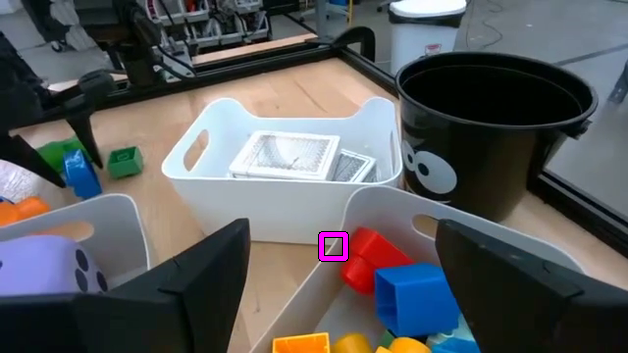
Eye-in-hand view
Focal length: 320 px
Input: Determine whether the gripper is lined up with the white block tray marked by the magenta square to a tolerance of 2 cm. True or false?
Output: false
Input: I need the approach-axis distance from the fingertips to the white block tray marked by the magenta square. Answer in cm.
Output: Around 8.5 cm forward.
